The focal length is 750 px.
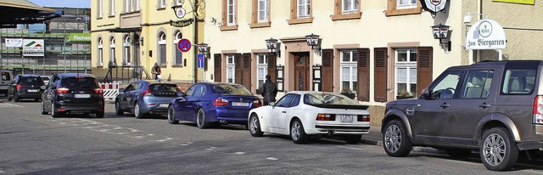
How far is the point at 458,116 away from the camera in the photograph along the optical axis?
1238 cm

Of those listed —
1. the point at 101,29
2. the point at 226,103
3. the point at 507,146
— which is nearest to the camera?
the point at 507,146

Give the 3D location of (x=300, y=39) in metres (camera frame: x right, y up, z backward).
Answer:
(1.06, 1.74, -27.05)

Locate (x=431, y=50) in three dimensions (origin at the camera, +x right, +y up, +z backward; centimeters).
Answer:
(459, 106, -2141)

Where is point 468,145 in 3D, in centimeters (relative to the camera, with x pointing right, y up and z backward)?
(323, -95, -1221)

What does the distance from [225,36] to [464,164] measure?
2041 cm

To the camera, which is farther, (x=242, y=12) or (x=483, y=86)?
(x=242, y=12)

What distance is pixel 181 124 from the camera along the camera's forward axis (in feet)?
76.5

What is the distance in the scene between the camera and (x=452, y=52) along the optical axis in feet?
68.0

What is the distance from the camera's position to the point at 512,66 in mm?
11805

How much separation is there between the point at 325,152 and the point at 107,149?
4.45 metres

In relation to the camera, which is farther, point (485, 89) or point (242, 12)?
point (242, 12)

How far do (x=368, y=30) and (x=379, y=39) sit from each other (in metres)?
0.61

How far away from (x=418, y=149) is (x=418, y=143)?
7.61ft

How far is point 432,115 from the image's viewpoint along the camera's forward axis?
13047 millimetres

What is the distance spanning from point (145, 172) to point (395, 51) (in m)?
12.9

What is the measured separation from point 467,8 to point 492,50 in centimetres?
139

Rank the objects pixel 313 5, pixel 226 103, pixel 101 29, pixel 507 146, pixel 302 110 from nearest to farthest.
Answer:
pixel 507 146
pixel 302 110
pixel 226 103
pixel 313 5
pixel 101 29

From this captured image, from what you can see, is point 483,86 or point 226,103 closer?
point 483,86

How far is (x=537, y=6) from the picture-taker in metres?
21.7

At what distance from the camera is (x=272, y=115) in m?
18.0

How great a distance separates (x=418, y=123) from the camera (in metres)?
13.4

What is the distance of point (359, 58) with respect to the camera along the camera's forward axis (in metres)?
24.3
